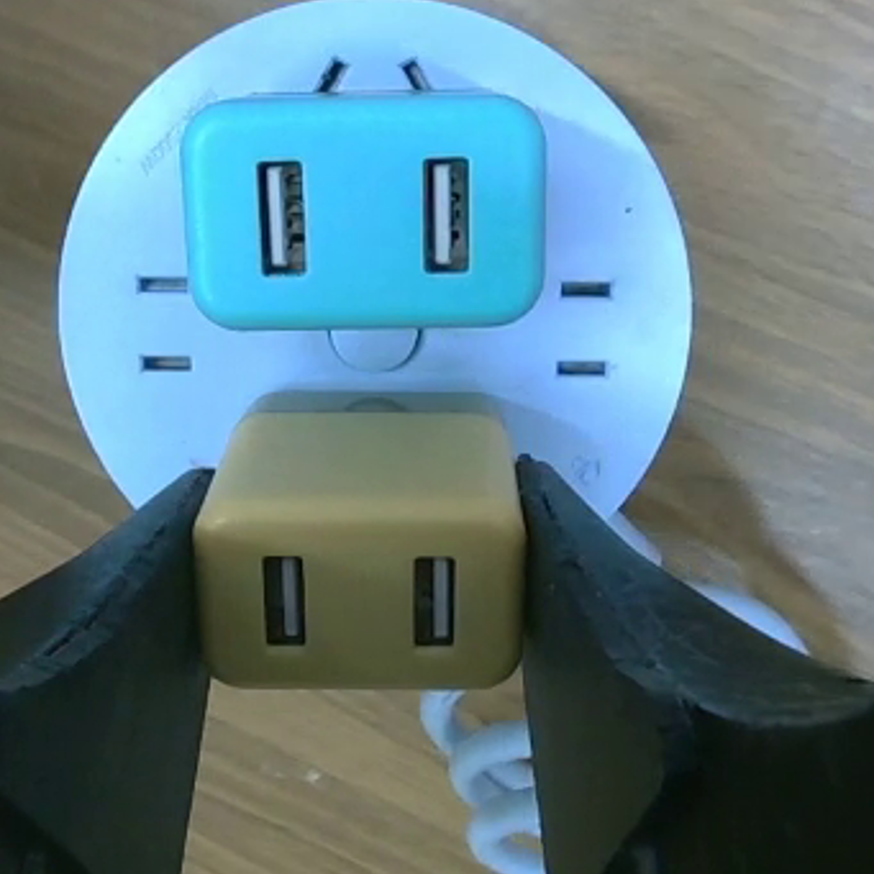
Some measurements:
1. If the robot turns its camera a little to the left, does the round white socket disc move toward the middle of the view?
no
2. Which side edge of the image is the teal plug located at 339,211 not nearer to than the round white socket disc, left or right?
right
